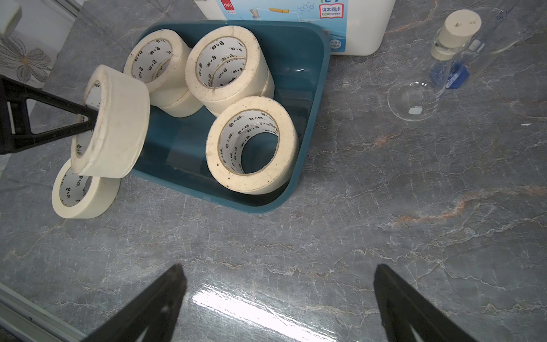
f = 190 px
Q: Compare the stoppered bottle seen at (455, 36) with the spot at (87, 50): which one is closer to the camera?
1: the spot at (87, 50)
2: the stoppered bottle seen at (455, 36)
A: 2: the stoppered bottle seen at (455, 36)
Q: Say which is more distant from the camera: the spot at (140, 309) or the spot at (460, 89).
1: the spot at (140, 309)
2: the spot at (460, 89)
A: 2: the spot at (460, 89)
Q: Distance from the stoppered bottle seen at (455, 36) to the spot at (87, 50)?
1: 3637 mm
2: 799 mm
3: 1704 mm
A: 2: 799 mm
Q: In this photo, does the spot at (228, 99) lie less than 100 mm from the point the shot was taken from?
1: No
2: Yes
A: 1: No
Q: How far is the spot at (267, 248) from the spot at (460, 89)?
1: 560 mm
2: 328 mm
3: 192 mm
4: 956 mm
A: 2: 328 mm
